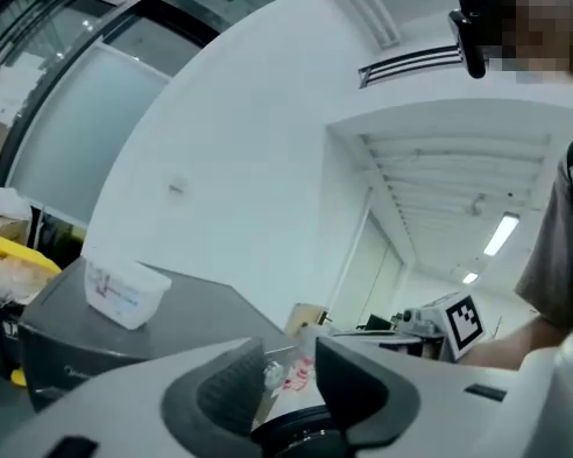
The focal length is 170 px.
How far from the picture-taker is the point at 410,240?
3.63 meters

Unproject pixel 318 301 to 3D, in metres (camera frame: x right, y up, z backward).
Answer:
(0.373, -0.830, -1.894)

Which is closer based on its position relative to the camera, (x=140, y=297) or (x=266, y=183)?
(x=140, y=297)

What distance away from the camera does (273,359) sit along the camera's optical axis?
0.35m

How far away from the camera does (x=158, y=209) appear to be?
85.9 centimetres

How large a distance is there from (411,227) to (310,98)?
310.9 cm

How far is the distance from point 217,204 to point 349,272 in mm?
2153

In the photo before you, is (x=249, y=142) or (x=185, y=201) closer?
(x=185, y=201)

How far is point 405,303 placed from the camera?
4.31 metres

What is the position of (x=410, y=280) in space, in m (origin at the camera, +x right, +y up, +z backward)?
(3.758, -1.455, -4.485)

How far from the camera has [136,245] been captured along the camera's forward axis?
0.80 metres

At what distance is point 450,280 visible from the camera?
3.81 m

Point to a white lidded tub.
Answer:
(122, 293)

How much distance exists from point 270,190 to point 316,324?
1572mm

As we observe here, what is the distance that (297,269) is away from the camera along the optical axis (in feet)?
5.21

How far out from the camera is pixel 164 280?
282mm

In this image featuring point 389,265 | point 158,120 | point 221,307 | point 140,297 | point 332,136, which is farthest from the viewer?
point 389,265

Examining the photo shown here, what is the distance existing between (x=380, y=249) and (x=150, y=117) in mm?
3651
